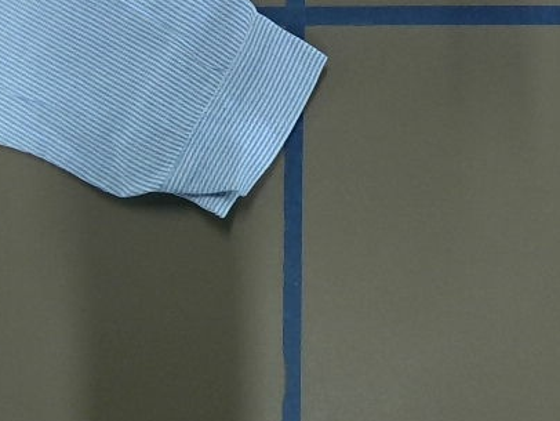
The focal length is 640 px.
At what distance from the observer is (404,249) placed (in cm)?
33.7

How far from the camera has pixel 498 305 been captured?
33.5 centimetres

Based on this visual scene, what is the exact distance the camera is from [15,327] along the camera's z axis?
358 mm

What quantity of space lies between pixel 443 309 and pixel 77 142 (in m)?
0.214

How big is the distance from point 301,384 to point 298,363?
0.44 inches

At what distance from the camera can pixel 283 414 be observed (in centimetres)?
34.9

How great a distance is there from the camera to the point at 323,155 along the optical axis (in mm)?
337

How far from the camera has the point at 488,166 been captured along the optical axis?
12.98 inches

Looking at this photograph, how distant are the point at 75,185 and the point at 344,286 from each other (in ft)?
0.507

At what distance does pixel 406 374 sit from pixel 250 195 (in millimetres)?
127

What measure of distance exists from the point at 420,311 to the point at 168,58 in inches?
7.44

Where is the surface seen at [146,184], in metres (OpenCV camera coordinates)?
(-0.070, -0.014, 0.340)

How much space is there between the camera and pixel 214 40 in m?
0.335

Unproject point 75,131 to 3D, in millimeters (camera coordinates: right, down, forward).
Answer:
(-109, -42, 346)

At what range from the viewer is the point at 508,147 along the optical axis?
32.8 cm

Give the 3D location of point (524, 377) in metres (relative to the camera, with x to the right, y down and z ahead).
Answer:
(0.130, 0.088, 0.337)

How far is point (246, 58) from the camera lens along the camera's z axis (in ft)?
1.093

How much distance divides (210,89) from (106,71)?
57 mm
